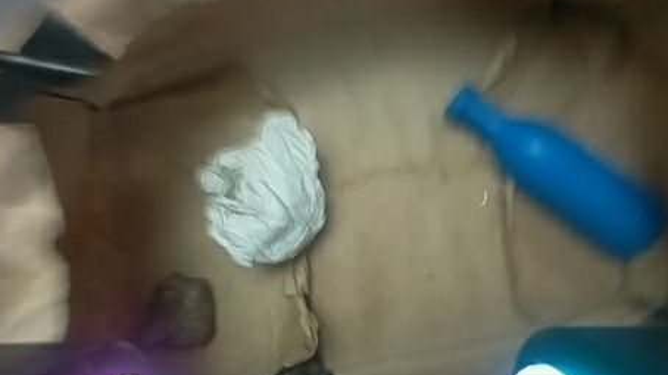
Operator: Work out how far the torn brown paper bag at (400, 271) is from the camera's viewpoint. Use a full sentence. (Use "n/a" if it's out of view.)
Robot: The camera sees the torn brown paper bag at (400, 271) at a depth of 9.4 inches.
Operator: What's the grasp width for the small dark brown rough rock? Use a full sentence. (Use "n/a" if it's out of view.)
Robot: To grasp the small dark brown rough rock, the gripper must open about 1.2 inches.
Operator: Is the width of the crumpled white paper wad above 5.1 inches? Return a boolean. (Use "n/a" if it's out of view.)
Robot: False
Operator: Would you mind estimating how wide the blue plastic bottle at (558, 172) is? Use a full sentence. (Use "n/a" if it's out of view.)
Robot: To fit around the blue plastic bottle at (558, 172), the fingers should spread 1.3 inches.
